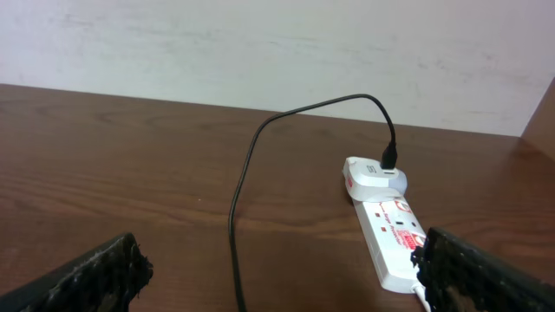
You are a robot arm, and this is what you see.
further back: the spot at pixel (114, 74) or the spot at pixel (76, 126): spot at pixel (114, 74)
Euclidean distance the spot at pixel (384, 198) to the spot at pixel (76, 126) (centimeters): 50
the spot at pixel (417, 186) depth from viewpoint (centimeters): 43
depth reading for the spot at pixel (374, 107) (centimeters): 61
the spot at pixel (417, 186)–the spot at pixel (374, 107) distance (centimeters): 23
the spot at pixel (384, 198) z-depth (centimeters): 34
